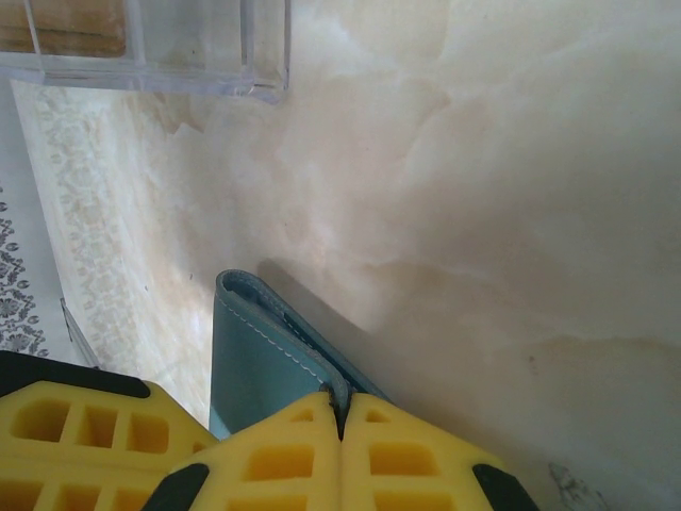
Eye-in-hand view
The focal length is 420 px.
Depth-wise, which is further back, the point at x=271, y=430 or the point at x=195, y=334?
The point at x=195, y=334 sits farther back.

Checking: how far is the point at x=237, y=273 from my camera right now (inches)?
About 5 in.

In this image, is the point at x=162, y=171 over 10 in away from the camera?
Nope.

